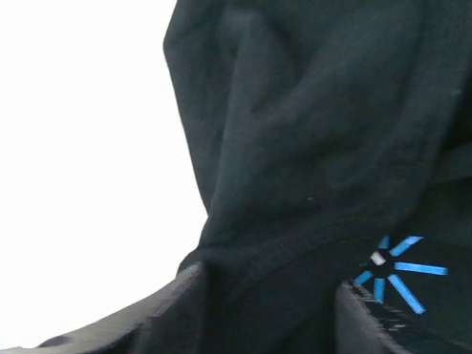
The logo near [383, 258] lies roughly 5 cm from the fingertips.
